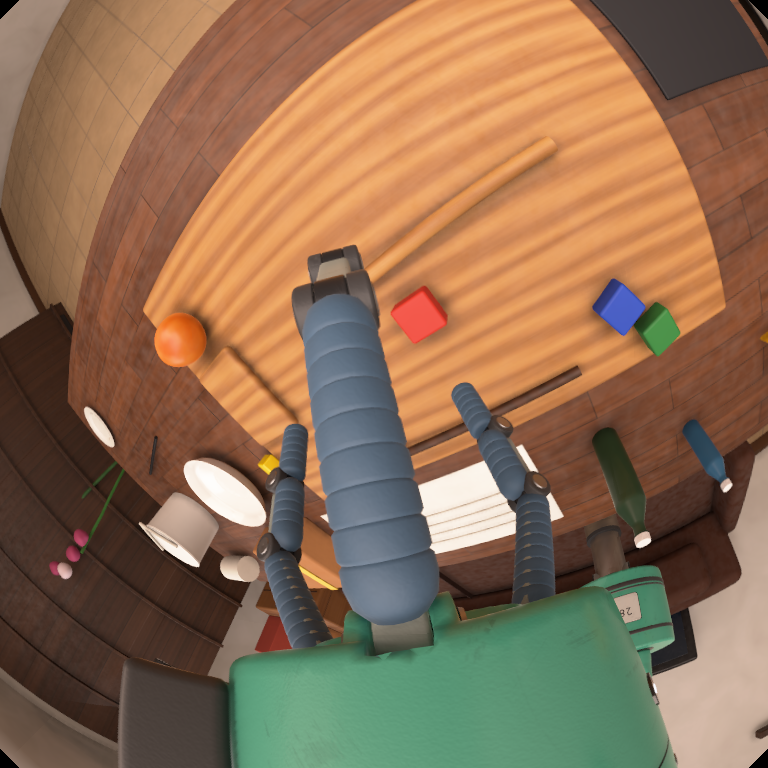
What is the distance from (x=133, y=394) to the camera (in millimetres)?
949

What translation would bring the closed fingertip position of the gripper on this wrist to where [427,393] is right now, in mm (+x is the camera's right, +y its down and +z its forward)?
(97, 24, 472)

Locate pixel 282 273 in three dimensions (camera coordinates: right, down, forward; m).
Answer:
(-0.196, -0.213, 0.569)

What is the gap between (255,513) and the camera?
1.099 m

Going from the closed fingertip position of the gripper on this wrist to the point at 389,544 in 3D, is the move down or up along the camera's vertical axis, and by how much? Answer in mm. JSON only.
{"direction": "down", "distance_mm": 27}

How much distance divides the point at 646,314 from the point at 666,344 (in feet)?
0.227

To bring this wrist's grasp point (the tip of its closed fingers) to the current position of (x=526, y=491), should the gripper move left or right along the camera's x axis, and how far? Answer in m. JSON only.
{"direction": "right", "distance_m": 0.072}

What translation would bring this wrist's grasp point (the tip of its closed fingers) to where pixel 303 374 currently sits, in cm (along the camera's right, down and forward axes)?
(-16.9, -1.7, 51.3)

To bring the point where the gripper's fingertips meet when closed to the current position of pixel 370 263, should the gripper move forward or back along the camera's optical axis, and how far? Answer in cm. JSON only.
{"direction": "forward", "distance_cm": 33.8}

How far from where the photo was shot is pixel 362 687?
1.11 inches

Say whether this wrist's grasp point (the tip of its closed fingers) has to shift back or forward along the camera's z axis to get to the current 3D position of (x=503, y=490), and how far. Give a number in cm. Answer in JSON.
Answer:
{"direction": "back", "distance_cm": 4.1}

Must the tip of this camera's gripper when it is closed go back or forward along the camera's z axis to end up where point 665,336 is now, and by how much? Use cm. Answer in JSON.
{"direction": "forward", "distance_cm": 24.4}

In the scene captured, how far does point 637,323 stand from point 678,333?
91 mm

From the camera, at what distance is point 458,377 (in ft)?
2.012

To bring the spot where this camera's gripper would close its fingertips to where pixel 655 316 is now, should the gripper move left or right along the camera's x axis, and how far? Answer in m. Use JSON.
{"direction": "right", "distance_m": 0.494}

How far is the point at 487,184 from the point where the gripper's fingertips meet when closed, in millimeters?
399

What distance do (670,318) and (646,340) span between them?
65 mm

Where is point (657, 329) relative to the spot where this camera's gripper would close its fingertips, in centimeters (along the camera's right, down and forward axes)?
(49.8, -9.3, 24.3)

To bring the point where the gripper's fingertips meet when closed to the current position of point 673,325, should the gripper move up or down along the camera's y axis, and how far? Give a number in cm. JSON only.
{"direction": "up", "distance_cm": 10.2}

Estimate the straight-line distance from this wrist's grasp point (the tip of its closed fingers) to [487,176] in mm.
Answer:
408
